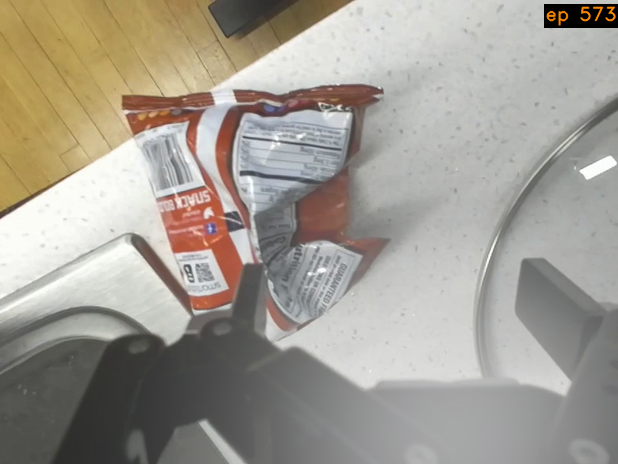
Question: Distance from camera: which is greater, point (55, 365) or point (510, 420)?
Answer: point (55, 365)

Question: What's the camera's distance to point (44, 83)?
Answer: 106.0cm

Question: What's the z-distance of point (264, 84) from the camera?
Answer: 25.0cm

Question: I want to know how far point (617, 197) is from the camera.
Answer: 27.3cm

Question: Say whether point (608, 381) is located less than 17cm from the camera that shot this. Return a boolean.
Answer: true

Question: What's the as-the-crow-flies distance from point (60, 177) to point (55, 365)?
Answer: 96.4cm

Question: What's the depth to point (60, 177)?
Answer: 112.3cm

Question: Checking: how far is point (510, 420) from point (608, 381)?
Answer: 1.9cm

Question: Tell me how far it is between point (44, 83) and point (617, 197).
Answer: 115.4cm

